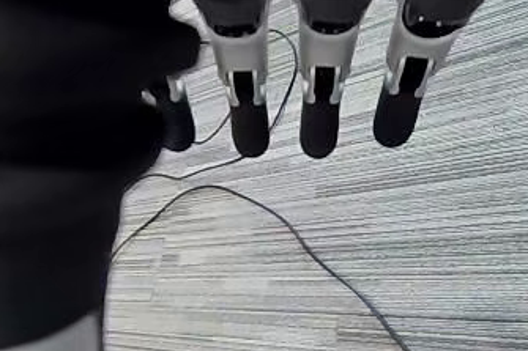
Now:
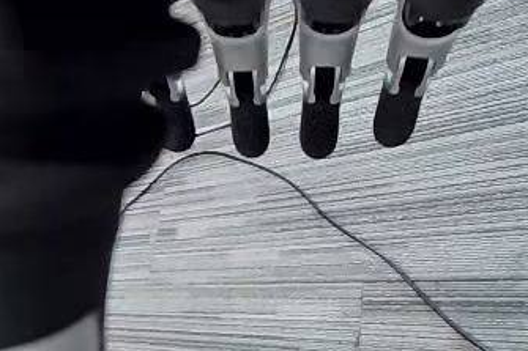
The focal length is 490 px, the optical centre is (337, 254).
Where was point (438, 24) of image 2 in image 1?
on the gripper
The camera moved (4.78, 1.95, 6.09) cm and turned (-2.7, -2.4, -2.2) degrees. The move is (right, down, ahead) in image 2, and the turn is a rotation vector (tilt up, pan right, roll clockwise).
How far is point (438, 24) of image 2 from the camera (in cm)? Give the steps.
In image 1: it moves with the camera, so can't triangulate
Depth by eye ≈ 12.3 cm
